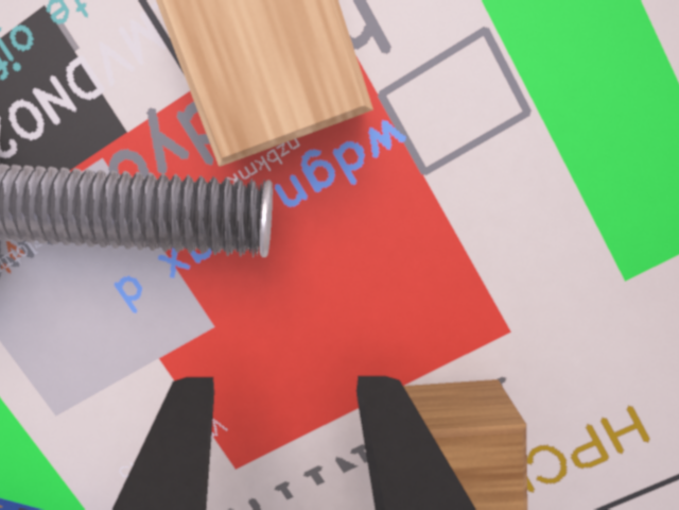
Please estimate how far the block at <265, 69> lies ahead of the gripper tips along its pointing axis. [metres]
0.024 m
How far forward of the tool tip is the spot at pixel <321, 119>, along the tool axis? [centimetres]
2.0 cm
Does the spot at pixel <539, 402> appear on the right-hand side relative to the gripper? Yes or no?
yes
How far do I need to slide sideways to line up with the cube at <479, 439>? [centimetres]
right: 4.0 cm
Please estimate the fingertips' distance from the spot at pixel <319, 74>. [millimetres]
58 mm
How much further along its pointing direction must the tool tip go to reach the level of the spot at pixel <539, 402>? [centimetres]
1.8 cm
